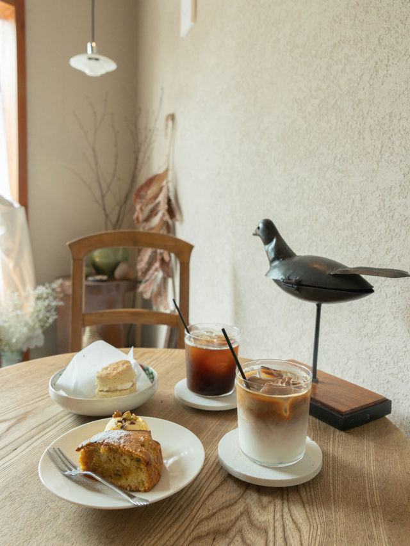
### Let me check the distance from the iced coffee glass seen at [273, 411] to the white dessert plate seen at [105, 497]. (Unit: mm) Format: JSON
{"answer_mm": 197}

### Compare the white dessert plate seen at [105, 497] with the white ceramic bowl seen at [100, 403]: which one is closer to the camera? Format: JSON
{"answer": "white dessert plate"}

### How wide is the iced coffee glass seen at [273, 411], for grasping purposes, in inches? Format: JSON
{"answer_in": 3.0}

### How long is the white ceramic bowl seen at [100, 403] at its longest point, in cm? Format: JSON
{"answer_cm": 12.4}

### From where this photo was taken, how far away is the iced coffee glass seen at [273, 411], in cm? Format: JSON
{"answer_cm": 66.5}

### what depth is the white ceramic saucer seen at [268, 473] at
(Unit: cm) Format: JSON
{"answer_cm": 66.1}

